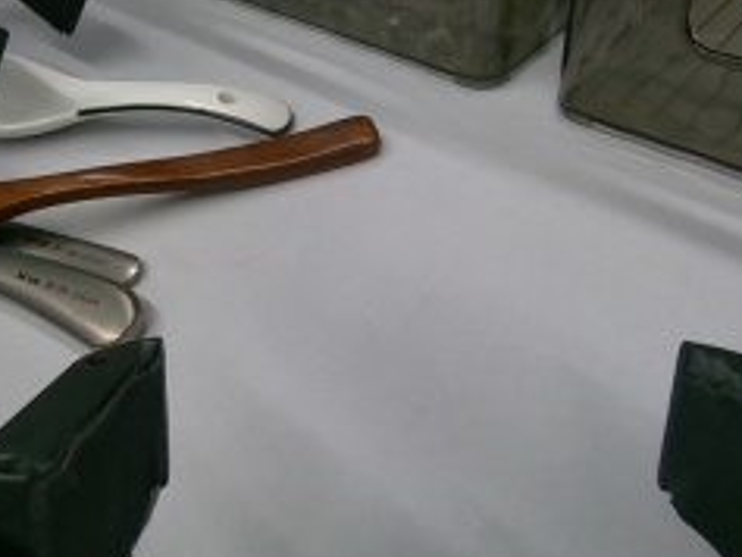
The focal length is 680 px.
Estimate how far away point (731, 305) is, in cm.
15.5
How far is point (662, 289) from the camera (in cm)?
16.0
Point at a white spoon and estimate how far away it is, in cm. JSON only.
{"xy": [36, 98], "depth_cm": 23.2}
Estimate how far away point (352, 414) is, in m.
0.149
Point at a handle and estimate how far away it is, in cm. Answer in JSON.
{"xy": [92, 308], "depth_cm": 17.3}
